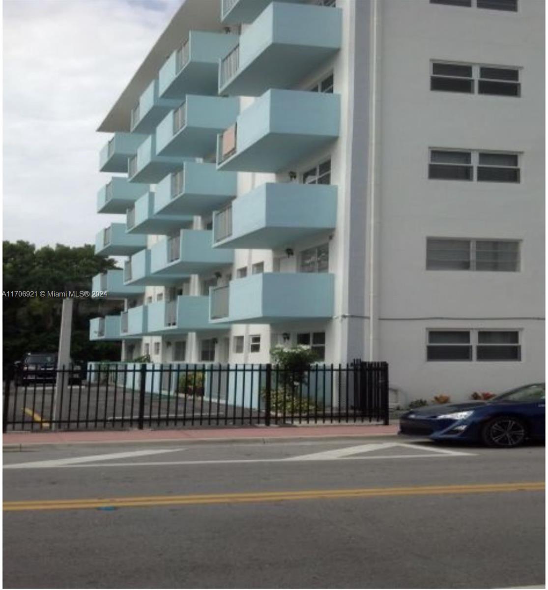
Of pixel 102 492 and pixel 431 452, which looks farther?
pixel 431 452

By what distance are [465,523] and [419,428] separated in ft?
24.3

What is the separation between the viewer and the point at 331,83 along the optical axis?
2592cm

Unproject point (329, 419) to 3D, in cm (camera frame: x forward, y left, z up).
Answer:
(2041, -127, -284)

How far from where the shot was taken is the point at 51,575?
6.38 meters

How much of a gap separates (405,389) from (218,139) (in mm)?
11077

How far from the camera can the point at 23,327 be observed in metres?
63.1

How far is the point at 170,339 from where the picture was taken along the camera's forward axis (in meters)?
41.9

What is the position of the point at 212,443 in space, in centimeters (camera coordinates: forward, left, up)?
(1639, 114, -274)

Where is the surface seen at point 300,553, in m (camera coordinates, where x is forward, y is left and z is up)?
(7.12, -0.21, -2.07)

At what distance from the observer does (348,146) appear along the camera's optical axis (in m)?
24.0

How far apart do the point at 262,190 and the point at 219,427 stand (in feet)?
27.5

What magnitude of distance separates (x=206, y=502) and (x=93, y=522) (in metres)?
1.53

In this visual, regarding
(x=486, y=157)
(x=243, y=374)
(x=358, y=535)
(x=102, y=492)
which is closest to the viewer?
(x=358, y=535)

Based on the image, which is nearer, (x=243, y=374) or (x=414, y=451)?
(x=414, y=451)

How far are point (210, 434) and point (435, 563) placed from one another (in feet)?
35.3

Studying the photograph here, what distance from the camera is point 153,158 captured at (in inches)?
1548

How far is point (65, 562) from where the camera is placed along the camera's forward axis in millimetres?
6766

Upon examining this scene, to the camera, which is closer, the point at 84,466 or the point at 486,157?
the point at 84,466

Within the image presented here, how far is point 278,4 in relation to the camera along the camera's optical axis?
24.6m

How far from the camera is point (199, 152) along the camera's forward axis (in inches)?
1436

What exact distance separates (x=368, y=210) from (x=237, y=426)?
7961mm

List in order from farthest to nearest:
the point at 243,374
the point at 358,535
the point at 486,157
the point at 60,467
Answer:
the point at 486,157 > the point at 243,374 > the point at 60,467 > the point at 358,535
